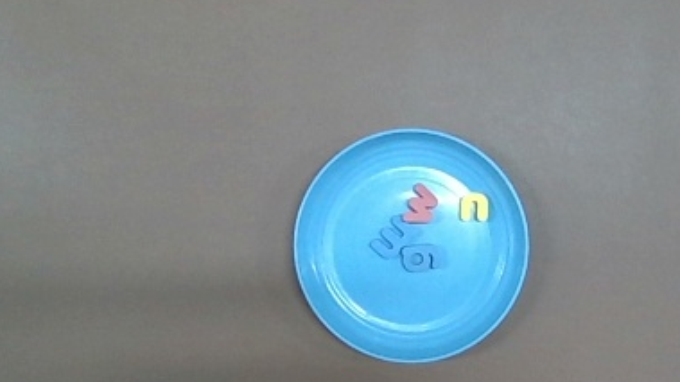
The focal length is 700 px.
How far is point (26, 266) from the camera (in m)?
0.607
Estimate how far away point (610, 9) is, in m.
0.586
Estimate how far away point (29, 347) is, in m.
0.615
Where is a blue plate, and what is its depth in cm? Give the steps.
Pixel: (413, 244)
Endpoints: (295, 245), (528, 245)
Size in the image = 528 - 295 = 233 px
Physical size: about 19.7 cm
Distance from the camera = focal length * physical size / size in the image = 700 * 19.7 / 233 = 59.2 cm
